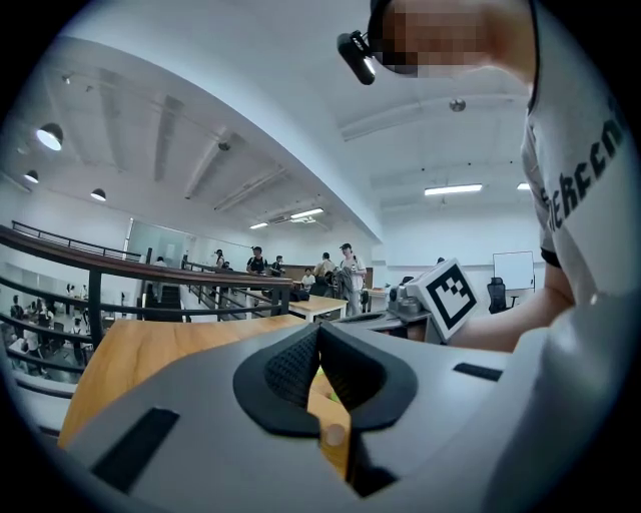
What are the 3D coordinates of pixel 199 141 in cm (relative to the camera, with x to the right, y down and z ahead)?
(-250.9, -232.1, 228.7)

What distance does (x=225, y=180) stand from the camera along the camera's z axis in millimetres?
3656

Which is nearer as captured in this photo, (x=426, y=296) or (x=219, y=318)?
(x=426, y=296)

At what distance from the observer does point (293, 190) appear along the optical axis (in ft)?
13.129

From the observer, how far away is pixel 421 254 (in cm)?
353.5

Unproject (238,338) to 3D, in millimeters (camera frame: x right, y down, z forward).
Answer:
(-332, 367, 540)

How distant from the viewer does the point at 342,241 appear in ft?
16.062

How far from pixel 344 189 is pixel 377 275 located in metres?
2.806

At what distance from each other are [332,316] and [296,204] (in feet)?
11.259

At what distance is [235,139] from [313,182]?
85.30 inches

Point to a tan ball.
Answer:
(333, 435)

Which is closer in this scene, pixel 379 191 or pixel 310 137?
pixel 310 137

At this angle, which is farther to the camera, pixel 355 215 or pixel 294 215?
pixel 294 215

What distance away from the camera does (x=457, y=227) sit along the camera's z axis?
10.056 feet

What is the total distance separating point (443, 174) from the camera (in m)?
2.585

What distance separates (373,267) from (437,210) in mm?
2385

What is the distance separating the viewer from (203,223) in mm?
4847

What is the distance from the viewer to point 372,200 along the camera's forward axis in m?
3.319
